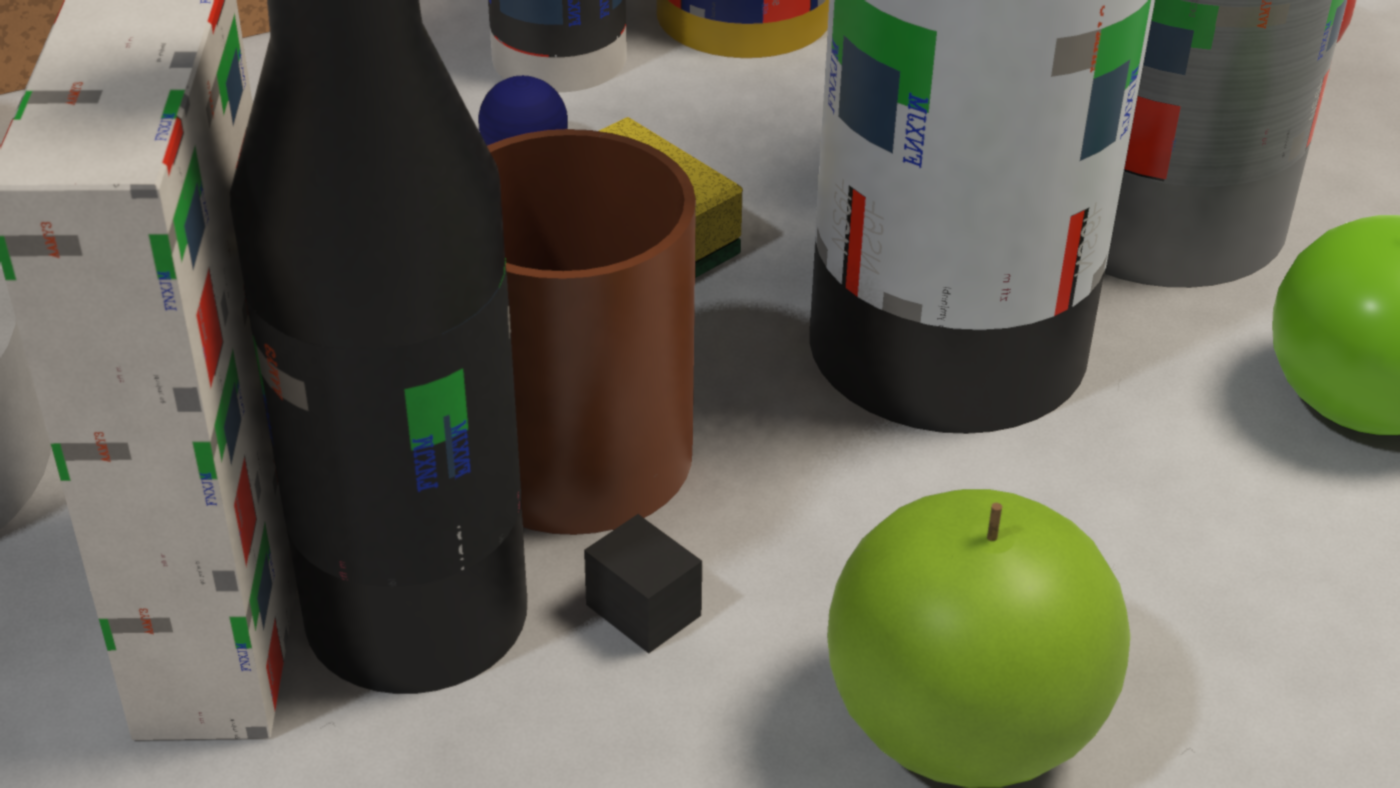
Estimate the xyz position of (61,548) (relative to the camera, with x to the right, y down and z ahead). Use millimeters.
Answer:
(-178, 43, 543)

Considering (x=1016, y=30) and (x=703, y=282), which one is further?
(x=703, y=282)

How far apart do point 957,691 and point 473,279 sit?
14.3 centimetres

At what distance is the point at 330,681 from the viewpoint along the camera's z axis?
0.508 metres

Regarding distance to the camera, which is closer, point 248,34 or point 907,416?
point 907,416

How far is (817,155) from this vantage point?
697mm

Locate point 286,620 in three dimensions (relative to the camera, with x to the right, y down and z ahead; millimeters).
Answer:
(-109, 60, 516)

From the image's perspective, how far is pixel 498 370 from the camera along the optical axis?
45.9cm

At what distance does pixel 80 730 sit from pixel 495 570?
113 millimetres

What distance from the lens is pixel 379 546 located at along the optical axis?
47.0 centimetres

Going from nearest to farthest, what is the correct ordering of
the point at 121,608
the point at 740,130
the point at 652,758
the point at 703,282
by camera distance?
the point at 121,608 < the point at 652,758 < the point at 703,282 < the point at 740,130

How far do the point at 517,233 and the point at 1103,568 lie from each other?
0.195m

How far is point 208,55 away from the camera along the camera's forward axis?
0.429 metres

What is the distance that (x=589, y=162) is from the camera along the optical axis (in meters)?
0.546

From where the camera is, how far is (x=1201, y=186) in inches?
24.19

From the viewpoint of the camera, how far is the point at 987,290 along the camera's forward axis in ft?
1.802

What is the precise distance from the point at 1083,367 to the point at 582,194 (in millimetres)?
164
